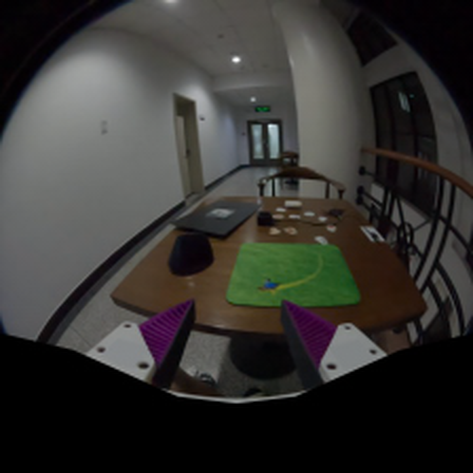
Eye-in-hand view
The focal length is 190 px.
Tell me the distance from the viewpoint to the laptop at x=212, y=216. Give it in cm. That's 65.4 cm.
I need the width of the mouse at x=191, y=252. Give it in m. Roughly 0.097 m.
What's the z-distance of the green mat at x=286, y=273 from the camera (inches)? It's roughly 14.6 in from the lens.
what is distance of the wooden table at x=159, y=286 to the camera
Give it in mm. 360 mm.
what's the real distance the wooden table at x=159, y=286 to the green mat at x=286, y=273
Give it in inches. My estimate is 10.6 in.
